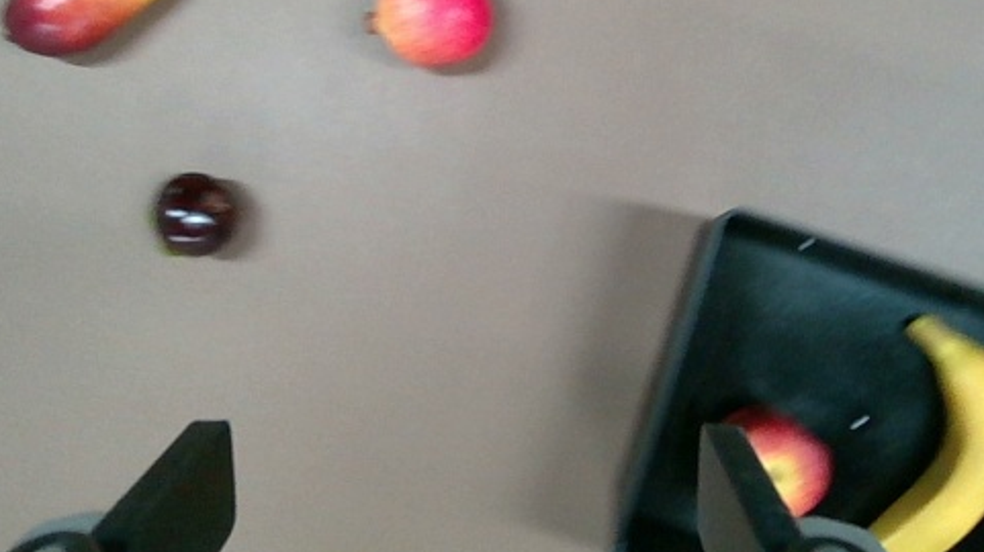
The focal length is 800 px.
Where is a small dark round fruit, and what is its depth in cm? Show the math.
Pixel: (193, 207)
Endpoints: (156, 213), (238, 213)
Apparent span = 238 - 156 = 82 px
True span ≈ 5.5 cm
Distance = focal length · true span / apparent span = 800 · 5.5 / 82 = 53.7 cm
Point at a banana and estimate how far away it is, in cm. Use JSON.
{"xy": [974, 463], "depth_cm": 52.4}
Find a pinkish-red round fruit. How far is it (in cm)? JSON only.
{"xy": [434, 19], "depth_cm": 52.4}
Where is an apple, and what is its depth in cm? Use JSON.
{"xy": [792, 454], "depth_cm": 50.8}
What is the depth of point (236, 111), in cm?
60.4
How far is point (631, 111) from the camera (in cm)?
58.6
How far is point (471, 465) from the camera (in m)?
0.59
